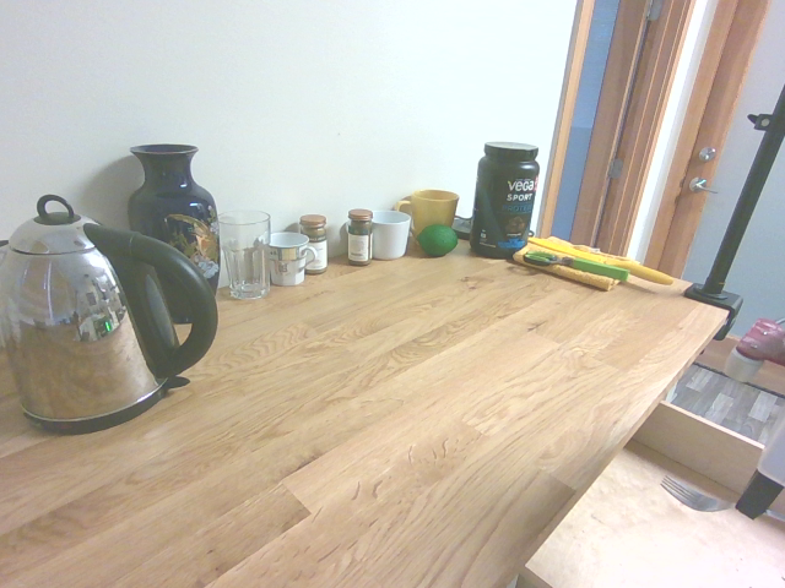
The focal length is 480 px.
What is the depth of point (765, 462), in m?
0.371
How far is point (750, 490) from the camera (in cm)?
46.0
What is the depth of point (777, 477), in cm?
36.7
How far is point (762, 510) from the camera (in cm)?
45.9
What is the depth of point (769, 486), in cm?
44.6
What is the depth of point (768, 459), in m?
0.369
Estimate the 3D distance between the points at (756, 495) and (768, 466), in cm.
12.1
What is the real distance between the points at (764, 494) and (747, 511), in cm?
3.1
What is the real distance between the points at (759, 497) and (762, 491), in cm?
0.8
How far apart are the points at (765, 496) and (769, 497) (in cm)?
0.3
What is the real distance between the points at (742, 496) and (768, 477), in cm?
12.1
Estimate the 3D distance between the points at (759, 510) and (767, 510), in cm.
0.6
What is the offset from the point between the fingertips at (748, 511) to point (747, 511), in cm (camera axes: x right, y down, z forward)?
-0.6, -0.3, -0.6
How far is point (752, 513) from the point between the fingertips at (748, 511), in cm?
1.0
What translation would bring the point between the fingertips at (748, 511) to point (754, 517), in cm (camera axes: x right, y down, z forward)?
-0.1, 0.2, -0.9
